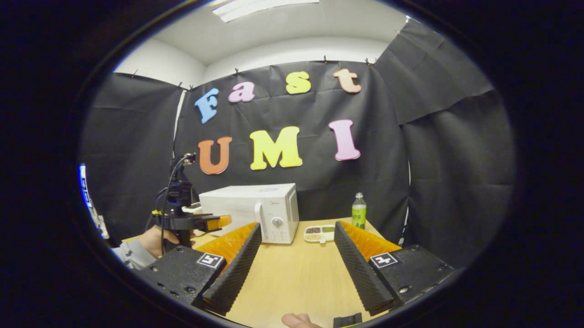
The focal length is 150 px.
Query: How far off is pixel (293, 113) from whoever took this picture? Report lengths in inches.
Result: 37.2 in or so.
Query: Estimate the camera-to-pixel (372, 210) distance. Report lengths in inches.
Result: About 32.4 in from the camera.
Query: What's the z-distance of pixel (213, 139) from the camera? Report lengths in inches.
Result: Maybe 39.3 in.
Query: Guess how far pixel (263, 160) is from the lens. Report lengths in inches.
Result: Looks like 38.0 in.
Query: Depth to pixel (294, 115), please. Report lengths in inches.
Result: Close to 37.1 in.
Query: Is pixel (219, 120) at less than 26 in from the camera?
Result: No.
